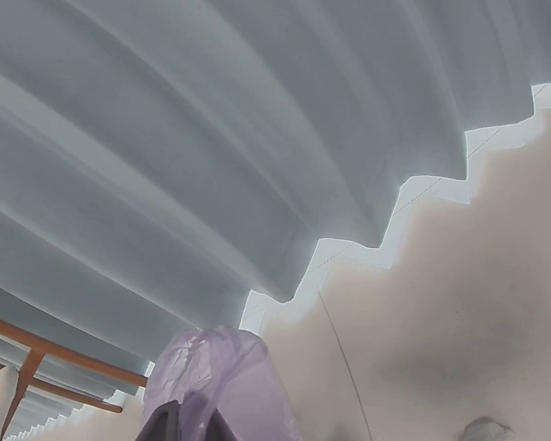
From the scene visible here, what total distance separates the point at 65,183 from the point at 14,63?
0.195 m

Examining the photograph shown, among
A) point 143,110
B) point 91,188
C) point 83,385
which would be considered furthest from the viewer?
point 83,385

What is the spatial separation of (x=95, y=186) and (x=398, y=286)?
0.535 m

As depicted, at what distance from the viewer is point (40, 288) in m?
0.372

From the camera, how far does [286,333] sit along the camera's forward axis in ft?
1.719

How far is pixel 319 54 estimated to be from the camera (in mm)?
355

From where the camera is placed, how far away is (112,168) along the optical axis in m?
0.312

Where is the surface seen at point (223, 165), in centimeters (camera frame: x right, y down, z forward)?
(-7.7, -8.6, 40.9)

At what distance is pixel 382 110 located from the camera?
44.2 cm

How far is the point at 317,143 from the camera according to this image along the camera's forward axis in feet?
1.176

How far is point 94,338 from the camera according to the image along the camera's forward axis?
19.08 inches

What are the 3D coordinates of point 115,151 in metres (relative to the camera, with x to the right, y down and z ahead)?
(-0.189, -0.092, 0.290)

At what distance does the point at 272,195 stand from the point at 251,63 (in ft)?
0.764

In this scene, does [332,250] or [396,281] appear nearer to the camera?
[396,281]

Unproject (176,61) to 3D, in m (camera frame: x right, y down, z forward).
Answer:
(-0.115, -0.214, 0.318)

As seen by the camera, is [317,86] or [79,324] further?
[79,324]

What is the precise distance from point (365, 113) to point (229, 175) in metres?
0.239

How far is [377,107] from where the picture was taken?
437 mm

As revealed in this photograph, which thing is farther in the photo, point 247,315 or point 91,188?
point 247,315

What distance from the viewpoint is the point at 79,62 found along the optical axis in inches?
10.14

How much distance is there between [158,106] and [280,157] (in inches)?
7.42

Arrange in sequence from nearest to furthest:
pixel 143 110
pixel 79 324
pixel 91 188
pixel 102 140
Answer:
1. pixel 102 140
2. pixel 143 110
3. pixel 91 188
4. pixel 79 324

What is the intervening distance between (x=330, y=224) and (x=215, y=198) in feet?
0.718
